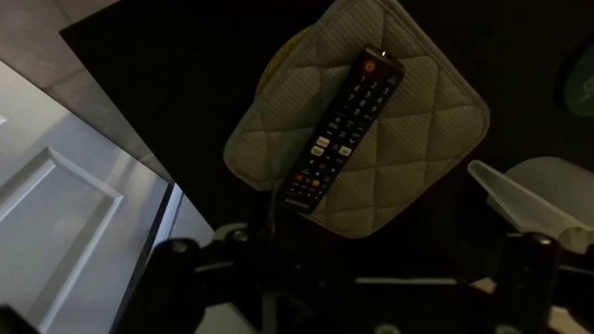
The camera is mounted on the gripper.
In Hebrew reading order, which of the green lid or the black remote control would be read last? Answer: The black remote control.
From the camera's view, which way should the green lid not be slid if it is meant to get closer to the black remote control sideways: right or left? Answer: Right.
